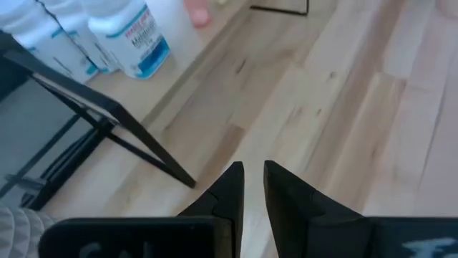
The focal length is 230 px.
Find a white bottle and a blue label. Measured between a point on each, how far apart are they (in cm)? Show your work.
White bottle: at (123, 26), depth ≈ 19.9 cm
Blue label: at (153, 60), depth ≈ 23.5 cm
Gap across the image ≈ 2.4 cm
Depth gap = 23.5 − 19.9 = 3.6 cm
Straight-line distance = √(gap across the image² + depth gap²) = √(2.4² + 3.6²) = 4.3 cm
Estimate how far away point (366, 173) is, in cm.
28.5
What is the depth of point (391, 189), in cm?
27.0
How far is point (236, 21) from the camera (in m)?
0.27
